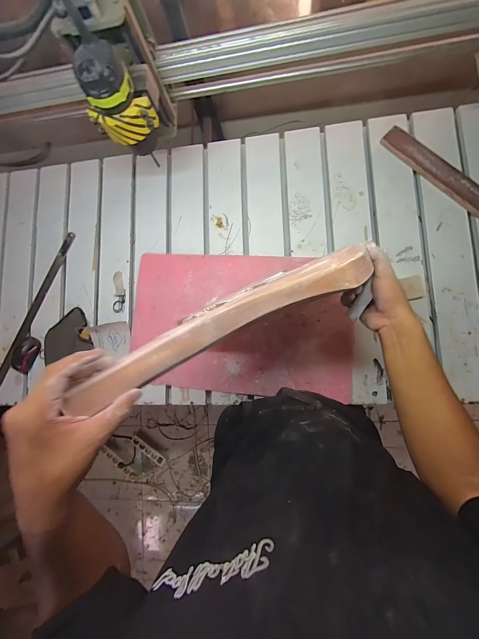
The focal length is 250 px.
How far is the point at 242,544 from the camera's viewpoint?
219 mm

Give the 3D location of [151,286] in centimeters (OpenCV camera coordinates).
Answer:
(-23.3, -8.7, 66.9)

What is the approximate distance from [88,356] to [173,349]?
3.51 inches

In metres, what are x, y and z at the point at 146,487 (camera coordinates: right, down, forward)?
(-0.516, 0.926, 1.401)

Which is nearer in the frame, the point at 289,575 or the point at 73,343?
the point at 289,575

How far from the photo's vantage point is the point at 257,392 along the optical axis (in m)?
0.59

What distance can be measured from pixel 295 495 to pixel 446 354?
0.50 m

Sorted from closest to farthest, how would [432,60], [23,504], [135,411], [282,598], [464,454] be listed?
[282,598] < [23,504] < [464,454] < [432,60] < [135,411]

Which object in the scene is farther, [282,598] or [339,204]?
[339,204]

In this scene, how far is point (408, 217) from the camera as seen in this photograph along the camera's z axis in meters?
0.59

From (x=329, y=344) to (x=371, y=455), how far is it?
0.887ft

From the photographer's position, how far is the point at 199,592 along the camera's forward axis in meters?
0.20

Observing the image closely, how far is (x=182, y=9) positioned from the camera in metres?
0.51

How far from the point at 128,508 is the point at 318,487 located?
1.57m

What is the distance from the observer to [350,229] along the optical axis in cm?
61.0

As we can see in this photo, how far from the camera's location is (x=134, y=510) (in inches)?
54.13

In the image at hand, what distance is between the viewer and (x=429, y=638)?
155 mm

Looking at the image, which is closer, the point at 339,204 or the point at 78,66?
the point at 78,66

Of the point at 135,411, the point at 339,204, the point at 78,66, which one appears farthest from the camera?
the point at 135,411

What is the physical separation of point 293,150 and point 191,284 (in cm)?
43.5

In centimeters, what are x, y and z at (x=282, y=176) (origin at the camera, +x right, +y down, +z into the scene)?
(11.1, -37.0, 65.6)

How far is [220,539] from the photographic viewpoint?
0.23 m

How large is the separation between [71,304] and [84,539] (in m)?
0.58
